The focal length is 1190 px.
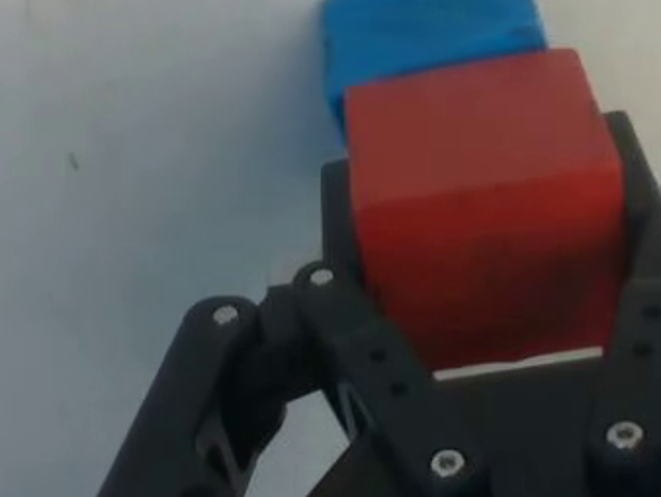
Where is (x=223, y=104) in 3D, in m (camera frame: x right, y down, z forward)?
(-0.028, -0.038, 0.322)

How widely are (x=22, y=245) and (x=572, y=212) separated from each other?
7.44 inches

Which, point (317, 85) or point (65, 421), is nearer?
point (317, 85)

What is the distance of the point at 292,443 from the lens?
0.396 meters

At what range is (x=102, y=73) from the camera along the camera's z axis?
1.034 ft

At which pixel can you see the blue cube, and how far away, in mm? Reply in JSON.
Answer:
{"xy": [423, 10], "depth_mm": 277}

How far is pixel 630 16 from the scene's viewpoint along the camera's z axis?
0.312 meters

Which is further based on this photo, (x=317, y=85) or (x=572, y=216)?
(x=317, y=85)

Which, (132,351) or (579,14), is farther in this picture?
(132,351)

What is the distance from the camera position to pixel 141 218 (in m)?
0.342

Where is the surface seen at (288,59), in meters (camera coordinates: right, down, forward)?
(-0.011, -0.049, 0.315)

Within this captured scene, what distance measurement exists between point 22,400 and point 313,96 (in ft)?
0.466

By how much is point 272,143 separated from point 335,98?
0.068 meters

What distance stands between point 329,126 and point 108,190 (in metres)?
0.065

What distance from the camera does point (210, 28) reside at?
309 millimetres

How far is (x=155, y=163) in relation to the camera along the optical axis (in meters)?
0.331

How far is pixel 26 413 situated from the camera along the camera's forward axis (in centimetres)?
38.4

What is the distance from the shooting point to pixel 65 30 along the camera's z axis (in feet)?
1.011
